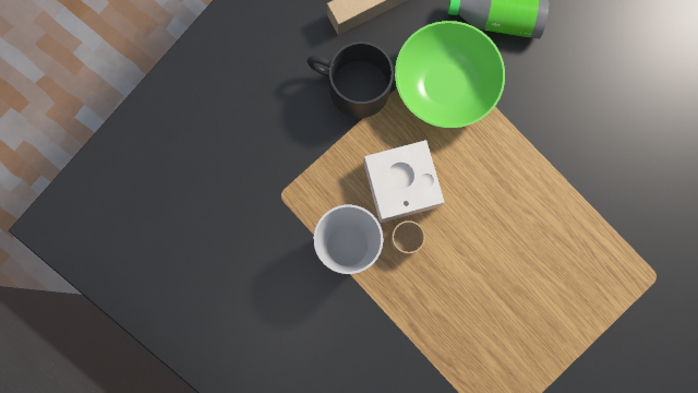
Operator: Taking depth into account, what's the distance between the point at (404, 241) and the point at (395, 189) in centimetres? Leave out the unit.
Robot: 8.3
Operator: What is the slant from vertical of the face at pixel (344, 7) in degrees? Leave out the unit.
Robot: 90
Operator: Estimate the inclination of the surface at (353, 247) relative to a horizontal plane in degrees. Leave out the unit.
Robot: 0
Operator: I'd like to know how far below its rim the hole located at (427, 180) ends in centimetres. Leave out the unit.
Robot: 0.4
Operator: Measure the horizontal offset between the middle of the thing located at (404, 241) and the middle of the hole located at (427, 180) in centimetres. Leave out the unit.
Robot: 8.2
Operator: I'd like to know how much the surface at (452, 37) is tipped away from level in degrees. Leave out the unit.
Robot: 56
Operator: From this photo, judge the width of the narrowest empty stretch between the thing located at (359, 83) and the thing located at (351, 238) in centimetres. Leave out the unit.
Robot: 14.4
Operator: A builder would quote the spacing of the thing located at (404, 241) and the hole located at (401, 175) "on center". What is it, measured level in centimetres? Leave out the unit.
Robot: 8.6
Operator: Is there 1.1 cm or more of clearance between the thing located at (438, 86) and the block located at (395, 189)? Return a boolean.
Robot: true
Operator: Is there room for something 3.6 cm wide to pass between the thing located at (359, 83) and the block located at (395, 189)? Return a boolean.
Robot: true
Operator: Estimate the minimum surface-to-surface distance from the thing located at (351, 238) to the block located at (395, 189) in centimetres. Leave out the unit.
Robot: 2.0
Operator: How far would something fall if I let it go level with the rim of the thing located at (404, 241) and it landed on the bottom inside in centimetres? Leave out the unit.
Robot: 3.4
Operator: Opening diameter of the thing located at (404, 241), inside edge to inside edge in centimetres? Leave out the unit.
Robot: 4.2
